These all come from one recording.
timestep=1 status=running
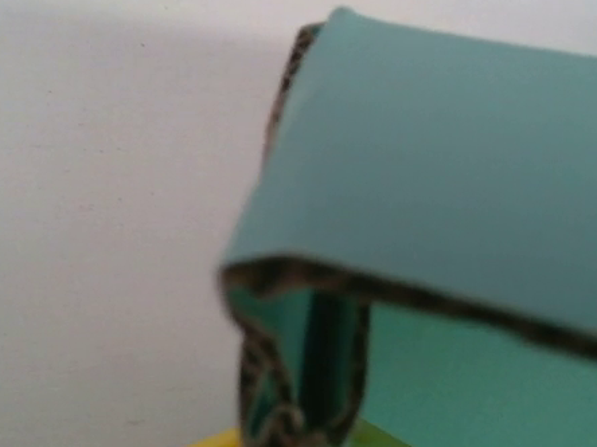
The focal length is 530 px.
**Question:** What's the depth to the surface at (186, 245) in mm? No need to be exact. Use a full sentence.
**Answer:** The surface at (186, 245) sits 129 millimeters from the camera.

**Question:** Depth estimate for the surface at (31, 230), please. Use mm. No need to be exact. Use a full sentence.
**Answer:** The surface at (31, 230) has a depth from the camera of 115 millimeters.

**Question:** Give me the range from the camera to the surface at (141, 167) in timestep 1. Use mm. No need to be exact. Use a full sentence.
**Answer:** The estimated depth of the surface at (141, 167) in timestep 1 from the camera is 131 millimeters.

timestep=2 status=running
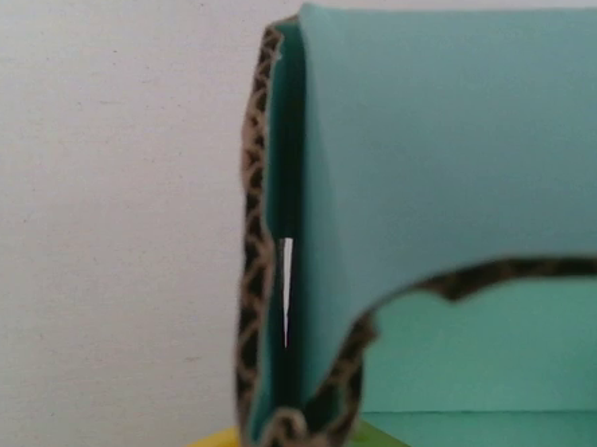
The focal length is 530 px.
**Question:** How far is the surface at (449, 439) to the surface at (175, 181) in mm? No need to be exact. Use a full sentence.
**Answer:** In the real scene, the surface at (449, 439) and the surface at (175, 181) are separated by 91 millimeters, point to point.

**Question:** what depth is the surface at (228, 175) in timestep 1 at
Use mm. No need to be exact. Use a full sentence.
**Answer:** Looking through the camera, the surface at (228, 175) in timestep 1 is about 141 millimeters away.

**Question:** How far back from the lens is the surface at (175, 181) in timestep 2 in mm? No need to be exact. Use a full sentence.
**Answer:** The range from the camera to the surface at (175, 181) in timestep 2 is 133 millimeters.

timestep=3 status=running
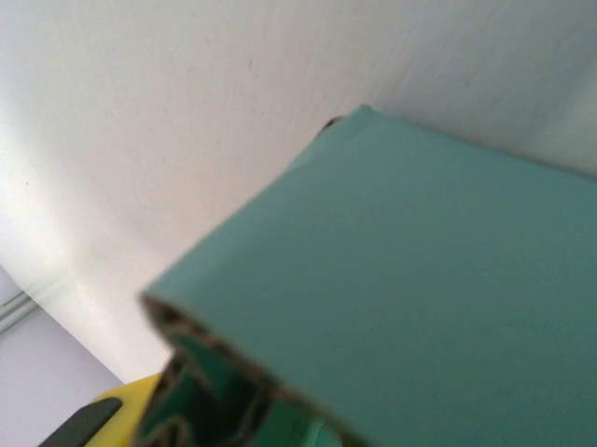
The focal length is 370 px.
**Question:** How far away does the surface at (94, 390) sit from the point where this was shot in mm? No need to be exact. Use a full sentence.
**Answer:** From the viewpoint of this photo, the surface at (94, 390) is 567 millimeters away.

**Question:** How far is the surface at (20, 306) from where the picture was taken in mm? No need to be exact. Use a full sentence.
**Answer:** The distance from the camera to the surface at (20, 306) is 579 millimeters.

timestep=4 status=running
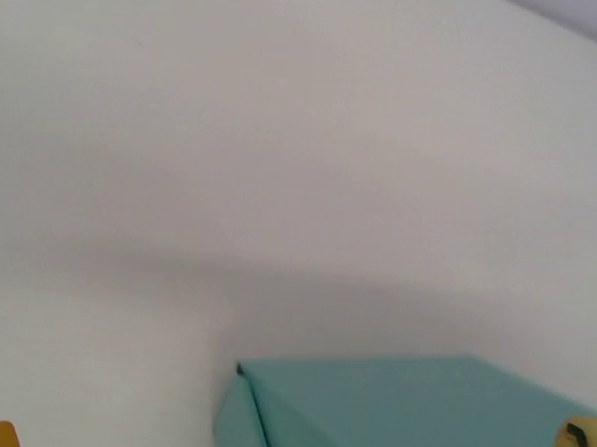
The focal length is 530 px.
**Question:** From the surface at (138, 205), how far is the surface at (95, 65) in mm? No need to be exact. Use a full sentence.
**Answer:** The actual distance between the surface at (138, 205) and the surface at (95, 65) is close to 85 millimeters.

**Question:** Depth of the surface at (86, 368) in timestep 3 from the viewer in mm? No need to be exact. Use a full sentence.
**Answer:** From the look of it, the surface at (86, 368) in timestep 3 is 579 millimeters from the camera.

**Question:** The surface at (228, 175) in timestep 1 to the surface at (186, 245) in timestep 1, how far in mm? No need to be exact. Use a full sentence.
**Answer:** The distance from the surface at (228, 175) in timestep 1 to the surface at (186, 245) in timestep 1 is 24 millimeters.

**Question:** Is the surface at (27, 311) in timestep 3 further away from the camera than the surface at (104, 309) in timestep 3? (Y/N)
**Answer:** Y

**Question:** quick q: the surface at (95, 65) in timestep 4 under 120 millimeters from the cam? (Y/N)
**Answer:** N

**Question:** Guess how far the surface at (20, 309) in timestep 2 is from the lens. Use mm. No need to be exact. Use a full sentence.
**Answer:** The photo places the surface at (20, 309) in timestep 2 at a depth of 113 millimeters.

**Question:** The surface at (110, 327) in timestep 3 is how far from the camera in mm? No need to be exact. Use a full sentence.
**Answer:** The estimated depth of the surface at (110, 327) in timestep 3 from the camera is 312 millimeters.

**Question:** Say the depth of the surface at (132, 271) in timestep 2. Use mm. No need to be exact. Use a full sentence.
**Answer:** From where the picture was taken, the surface at (132, 271) in timestep 2 is about 123 millimeters away.

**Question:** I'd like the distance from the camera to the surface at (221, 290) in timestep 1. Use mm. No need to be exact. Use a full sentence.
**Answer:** In camera coordinates, the surface at (221, 290) in timestep 1 has a depth of 127 millimeters.

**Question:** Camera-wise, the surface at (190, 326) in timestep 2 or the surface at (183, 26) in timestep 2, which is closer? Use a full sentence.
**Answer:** The surface at (190, 326) in timestep 2 and the surface at (183, 26) in timestep 2 differ in depth, and the closer of them is the surface at (190, 326) in timestep 2.

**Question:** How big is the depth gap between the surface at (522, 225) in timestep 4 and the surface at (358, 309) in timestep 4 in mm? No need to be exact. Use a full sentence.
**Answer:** Relative to the surface at (358, 309) in timestep 4, the surface at (522, 225) in timestep 4 is further back by 91 millimeters.

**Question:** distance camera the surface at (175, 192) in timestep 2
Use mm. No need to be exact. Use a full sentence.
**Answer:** The camera sees the surface at (175, 192) in timestep 2 at a depth of 132 millimeters.

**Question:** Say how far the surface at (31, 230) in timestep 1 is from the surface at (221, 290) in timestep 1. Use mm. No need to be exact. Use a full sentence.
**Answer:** The surface at (31, 230) in timestep 1 and the surface at (221, 290) in timestep 1 sit about 45 millimeters from each other.

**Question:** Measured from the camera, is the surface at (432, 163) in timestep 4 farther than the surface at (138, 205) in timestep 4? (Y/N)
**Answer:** Y

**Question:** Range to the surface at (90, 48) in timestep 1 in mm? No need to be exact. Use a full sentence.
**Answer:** The camera is separated from the surface at (90, 48) in timestep 1 by 137 millimeters.

